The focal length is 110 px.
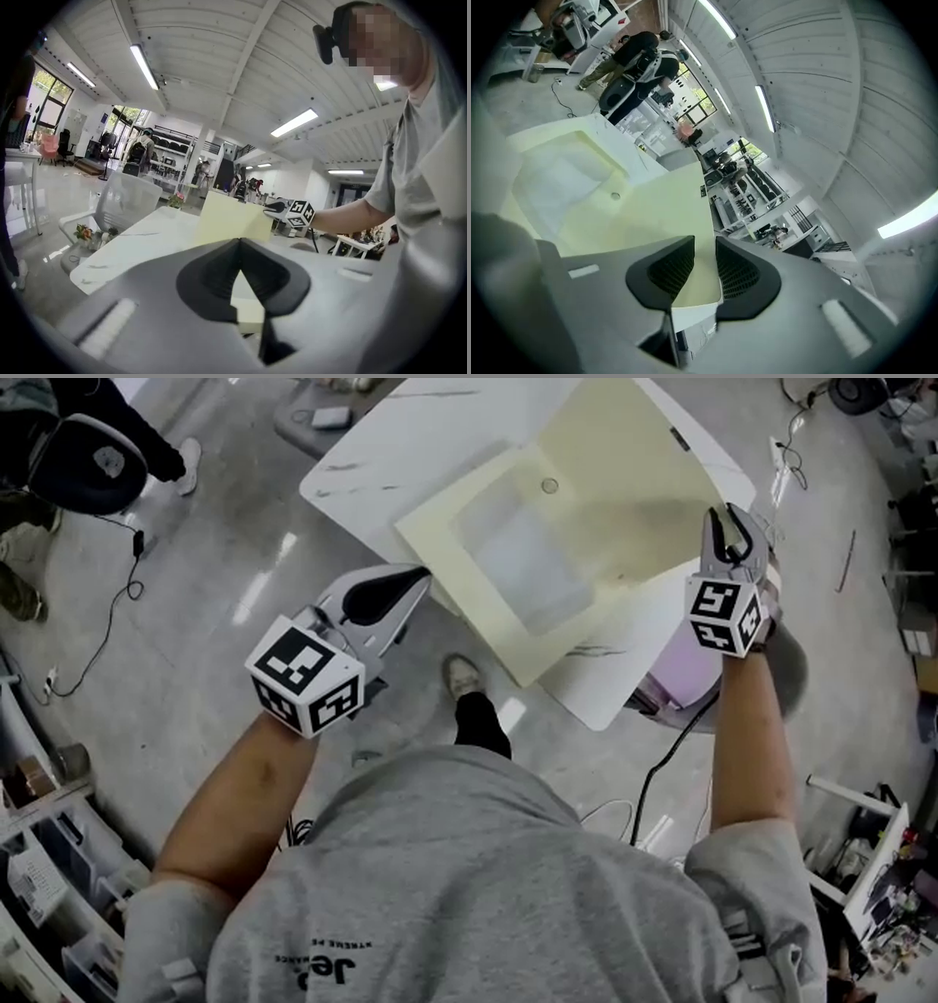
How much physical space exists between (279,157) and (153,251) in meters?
4.426

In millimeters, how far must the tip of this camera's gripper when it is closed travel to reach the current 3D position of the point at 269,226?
409

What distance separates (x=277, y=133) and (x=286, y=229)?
9.876 ft

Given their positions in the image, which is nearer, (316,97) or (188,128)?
(316,97)

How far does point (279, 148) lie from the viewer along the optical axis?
10.869 feet

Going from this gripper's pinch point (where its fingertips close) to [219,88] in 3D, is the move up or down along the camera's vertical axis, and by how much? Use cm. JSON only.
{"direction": "up", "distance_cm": 208.8}

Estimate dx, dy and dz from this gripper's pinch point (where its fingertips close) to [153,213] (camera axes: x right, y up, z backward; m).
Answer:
(-0.481, -0.108, -0.426)

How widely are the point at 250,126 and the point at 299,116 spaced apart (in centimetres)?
182.6

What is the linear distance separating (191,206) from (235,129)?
2.871 meters

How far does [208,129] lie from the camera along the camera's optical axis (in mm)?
3233

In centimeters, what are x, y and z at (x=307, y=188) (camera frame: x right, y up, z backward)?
(240.5, -11.0, -336.9)

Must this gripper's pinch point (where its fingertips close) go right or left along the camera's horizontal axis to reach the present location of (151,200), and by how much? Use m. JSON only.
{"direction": "left", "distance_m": 0.565}

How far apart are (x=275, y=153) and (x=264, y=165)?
4.285 feet

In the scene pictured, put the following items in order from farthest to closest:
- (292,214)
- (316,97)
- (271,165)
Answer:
(271,165), (316,97), (292,214)

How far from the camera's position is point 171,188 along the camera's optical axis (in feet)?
11.273

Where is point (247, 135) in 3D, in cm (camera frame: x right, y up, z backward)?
(37.4, 171.3, -355.7)

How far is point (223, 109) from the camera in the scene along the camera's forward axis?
2338 millimetres

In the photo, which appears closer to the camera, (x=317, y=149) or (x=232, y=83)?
(x=232, y=83)

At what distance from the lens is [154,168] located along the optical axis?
3.714 m

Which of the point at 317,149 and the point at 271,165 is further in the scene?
the point at 271,165

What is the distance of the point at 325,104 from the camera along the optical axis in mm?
1355

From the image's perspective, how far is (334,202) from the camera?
158.13 inches

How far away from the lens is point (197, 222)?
26.39 inches

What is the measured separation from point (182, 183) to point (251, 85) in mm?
2882

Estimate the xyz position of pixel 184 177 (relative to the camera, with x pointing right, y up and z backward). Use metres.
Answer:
(-1.597, 0.261, -3.203)

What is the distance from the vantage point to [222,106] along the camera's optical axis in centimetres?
245.3

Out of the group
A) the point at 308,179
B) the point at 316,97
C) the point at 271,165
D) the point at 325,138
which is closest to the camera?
the point at 316,97
